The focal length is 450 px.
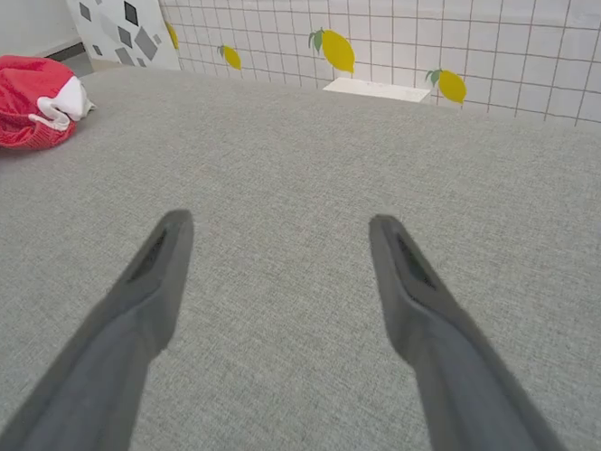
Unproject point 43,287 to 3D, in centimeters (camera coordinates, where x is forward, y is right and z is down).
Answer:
(24.3, -14.4, 3.6)

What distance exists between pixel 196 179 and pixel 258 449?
0.185 m

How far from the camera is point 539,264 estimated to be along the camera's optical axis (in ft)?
0.725

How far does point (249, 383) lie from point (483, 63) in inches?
27.02

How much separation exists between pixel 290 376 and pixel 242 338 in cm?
2.9

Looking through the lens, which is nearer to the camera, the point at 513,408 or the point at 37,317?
the point at 513,408

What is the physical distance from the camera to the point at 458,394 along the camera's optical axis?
0.070 meters

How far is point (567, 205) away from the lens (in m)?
0.250

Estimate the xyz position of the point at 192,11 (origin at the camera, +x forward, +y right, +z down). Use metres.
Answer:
(1.001, -0.256, -0.511)

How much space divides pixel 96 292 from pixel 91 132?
0.209 meters

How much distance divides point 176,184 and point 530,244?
0.706 feet

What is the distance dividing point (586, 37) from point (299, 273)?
614 millimetres

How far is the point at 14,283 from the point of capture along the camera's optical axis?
0.816 feet

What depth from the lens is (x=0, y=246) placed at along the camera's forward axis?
0.894ft

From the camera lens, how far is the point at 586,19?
59.5cm

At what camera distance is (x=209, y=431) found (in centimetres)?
17.7

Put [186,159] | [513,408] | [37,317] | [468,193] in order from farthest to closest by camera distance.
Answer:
[186,159] → [468,193] → [37,317] → [513,408]

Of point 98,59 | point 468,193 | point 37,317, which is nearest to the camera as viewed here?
point 37,317

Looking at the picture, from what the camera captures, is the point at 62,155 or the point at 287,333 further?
the point at 62,155

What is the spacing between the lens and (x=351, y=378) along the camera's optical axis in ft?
0.615

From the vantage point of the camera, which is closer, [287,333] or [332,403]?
[332,403]

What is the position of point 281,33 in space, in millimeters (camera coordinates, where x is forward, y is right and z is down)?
(896, -37, -400)

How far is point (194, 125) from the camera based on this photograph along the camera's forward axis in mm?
371
